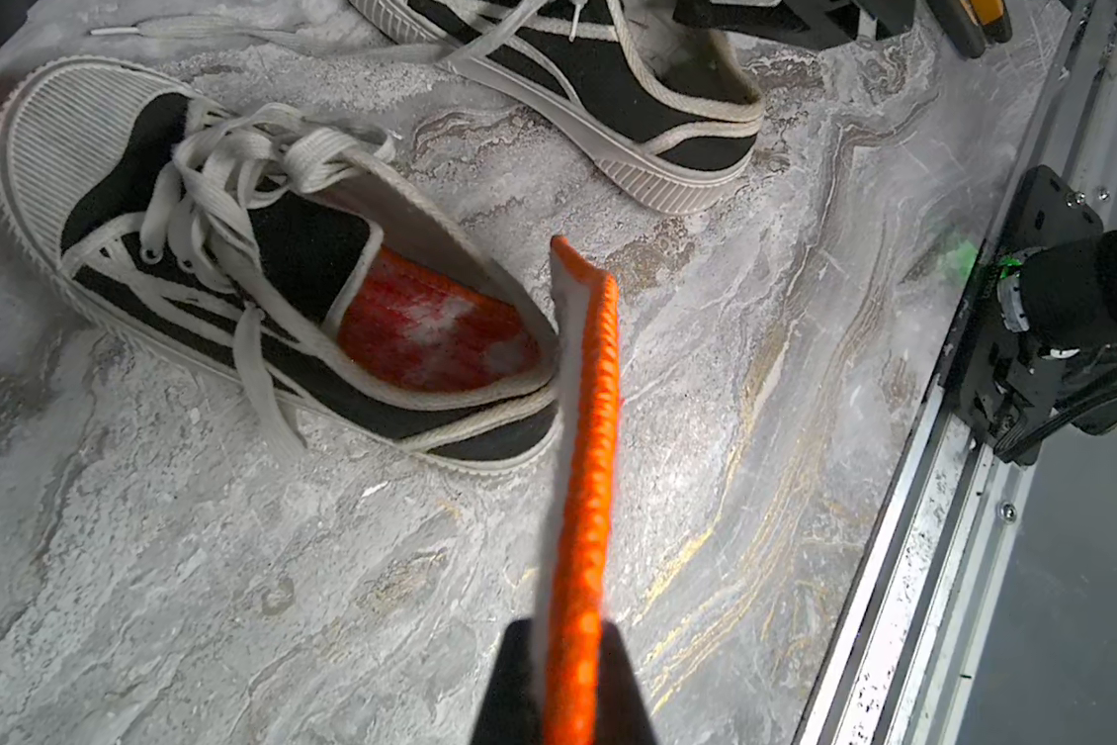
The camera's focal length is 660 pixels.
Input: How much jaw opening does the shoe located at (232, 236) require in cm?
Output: approx. 10.2 centimeters
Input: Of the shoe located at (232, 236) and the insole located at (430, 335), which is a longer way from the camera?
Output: the insole
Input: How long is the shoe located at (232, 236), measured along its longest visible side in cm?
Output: approx. 23.2 centimeters
